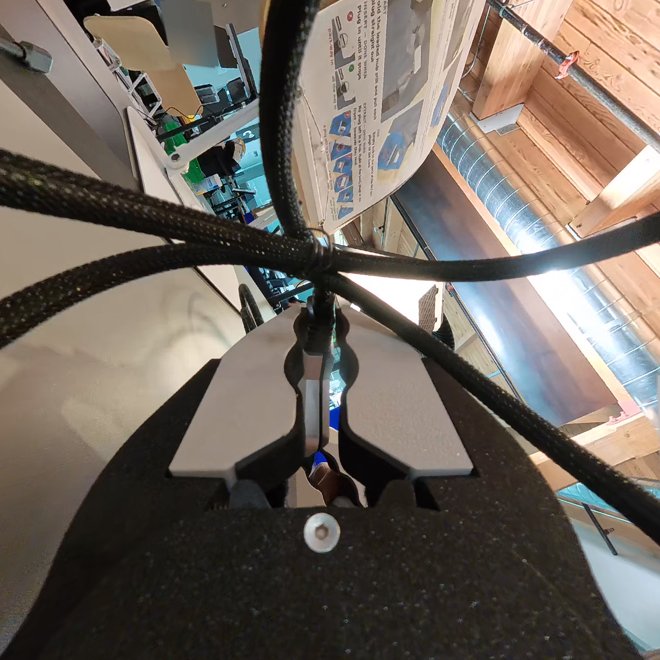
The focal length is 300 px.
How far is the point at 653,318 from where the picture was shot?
1937 mm

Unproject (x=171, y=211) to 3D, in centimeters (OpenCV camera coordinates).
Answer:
(-3.2, -2.4, 5.9)

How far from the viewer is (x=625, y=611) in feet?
7.21

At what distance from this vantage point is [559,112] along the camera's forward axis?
7.197 feet

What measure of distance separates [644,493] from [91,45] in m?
0.45

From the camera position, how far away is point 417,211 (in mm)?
2677

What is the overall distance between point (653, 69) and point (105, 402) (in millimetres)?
2809

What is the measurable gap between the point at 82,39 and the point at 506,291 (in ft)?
8.59

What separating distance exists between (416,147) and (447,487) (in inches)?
22.11

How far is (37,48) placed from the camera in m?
0.15

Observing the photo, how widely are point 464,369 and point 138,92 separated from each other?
2326mm

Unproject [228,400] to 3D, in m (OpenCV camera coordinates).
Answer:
(-0.027, 0.019, 0.079)

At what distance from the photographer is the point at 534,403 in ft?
6.78

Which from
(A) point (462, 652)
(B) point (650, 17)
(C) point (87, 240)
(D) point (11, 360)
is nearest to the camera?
(A) point (462, 652)

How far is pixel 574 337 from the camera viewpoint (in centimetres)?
210.4

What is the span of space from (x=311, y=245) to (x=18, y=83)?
0.601 feet

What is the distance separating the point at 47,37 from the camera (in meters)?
0.19

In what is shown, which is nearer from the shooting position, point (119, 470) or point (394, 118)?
point (119, 470)

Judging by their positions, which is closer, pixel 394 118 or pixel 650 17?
pixel 394 118

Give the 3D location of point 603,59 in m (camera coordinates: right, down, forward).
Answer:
(1.660, -1.643, 1.839)

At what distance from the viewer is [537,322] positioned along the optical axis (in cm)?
222.7

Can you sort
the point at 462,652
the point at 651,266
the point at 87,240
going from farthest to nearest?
1. the point at 651,266
2. the point at 87,240
3. the point at 462,652

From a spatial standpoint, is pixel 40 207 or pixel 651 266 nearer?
pixel 40 207
